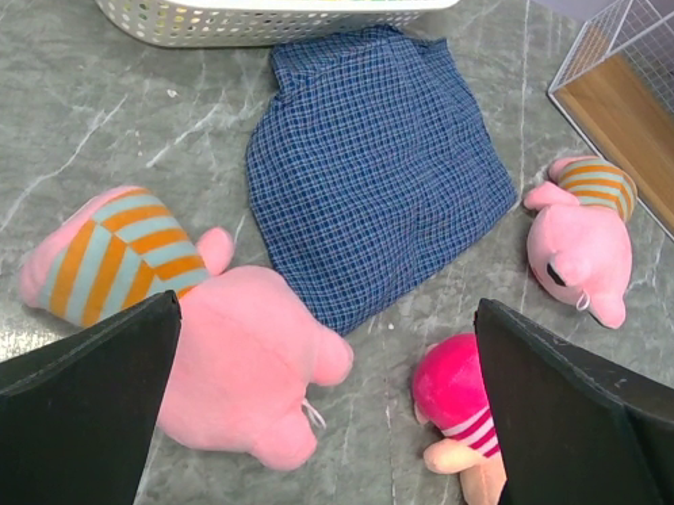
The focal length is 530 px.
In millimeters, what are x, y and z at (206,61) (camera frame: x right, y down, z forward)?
(-106, -156, 431)

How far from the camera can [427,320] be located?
0.47 metres

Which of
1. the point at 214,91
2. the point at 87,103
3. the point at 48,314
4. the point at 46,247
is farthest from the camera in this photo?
the point at 214,91

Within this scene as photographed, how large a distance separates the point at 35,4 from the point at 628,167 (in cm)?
67.1

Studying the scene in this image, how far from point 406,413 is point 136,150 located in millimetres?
291

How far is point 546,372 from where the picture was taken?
0.10 meters

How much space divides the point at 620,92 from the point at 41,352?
2.637 ft

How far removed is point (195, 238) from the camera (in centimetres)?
38.7

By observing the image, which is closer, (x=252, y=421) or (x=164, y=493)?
(x=252, y=421)

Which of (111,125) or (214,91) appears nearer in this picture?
(111,125)

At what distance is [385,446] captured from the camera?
41.5 centimetres

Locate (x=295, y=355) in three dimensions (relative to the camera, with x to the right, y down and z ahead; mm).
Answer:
(-24, 60, 309)

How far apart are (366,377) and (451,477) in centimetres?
11.2

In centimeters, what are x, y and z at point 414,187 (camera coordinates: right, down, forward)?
(6.6, -5.5, 44.4)

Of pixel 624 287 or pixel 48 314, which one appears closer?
pixel 48 314

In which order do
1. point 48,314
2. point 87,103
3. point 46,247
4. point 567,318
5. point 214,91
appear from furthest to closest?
point 567,318 → point 214,91 → point 87,103 → point 48,314 → point 46,247

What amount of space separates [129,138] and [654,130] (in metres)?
0.70

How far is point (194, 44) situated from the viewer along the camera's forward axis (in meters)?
0.41

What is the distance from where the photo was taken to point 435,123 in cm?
48.1

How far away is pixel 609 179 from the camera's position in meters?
0.55

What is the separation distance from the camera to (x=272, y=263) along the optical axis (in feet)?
1.33

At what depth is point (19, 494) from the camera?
80 millimetres

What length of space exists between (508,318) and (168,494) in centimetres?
29.2
